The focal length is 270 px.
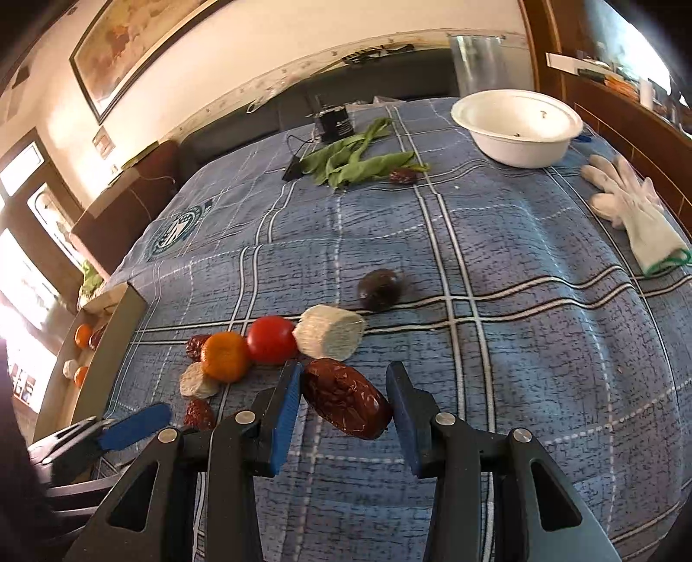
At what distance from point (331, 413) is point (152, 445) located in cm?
7.3

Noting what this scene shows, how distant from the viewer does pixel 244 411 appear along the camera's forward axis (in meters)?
0.08

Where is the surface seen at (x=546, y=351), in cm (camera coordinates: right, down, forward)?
(10.7, 2.8, 10.6)

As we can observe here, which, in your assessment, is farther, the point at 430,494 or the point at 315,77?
the point at 315,77

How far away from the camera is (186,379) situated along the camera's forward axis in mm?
152

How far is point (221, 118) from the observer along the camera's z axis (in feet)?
3.80

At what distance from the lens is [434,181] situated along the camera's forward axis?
0.22 meters

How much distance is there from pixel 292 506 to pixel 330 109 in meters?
0.48

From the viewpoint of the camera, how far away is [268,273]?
204 millimetres

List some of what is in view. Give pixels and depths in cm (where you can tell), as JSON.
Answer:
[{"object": "white bowl", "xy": [516, 126], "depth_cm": 21.7}, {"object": "dark round fruit", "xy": [379, 283], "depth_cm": 15.0}, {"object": "white glove", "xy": [631, 211]}, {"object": "large red date", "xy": [346, 403], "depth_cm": 10.4}]

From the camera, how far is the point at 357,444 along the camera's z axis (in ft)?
0.38

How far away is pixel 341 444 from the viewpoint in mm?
117

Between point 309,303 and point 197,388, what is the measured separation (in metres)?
0.10

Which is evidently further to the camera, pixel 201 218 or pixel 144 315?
pixel 201 218

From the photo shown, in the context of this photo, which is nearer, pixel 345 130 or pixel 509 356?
pixel 509 356

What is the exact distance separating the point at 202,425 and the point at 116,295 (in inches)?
10.19

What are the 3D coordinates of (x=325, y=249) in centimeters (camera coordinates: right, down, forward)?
(-1.2, -3.7, 19.7)

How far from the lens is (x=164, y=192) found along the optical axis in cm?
134.0
